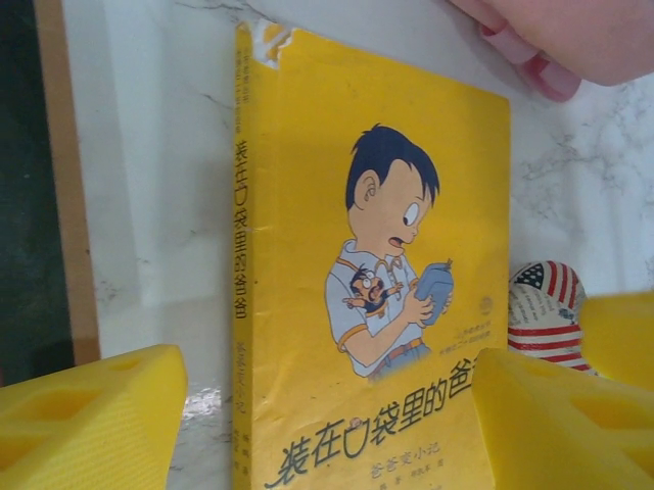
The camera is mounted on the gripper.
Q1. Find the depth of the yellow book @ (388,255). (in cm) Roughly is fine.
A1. approx. 16cm

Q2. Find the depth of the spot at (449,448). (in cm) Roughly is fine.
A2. approx. 19cm

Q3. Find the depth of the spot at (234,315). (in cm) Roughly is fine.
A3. approx. 14cm

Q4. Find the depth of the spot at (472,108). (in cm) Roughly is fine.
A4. approx. 19cm

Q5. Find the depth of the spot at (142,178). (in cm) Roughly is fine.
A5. approx. 12cm

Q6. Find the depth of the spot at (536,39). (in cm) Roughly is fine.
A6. approx. 18cm

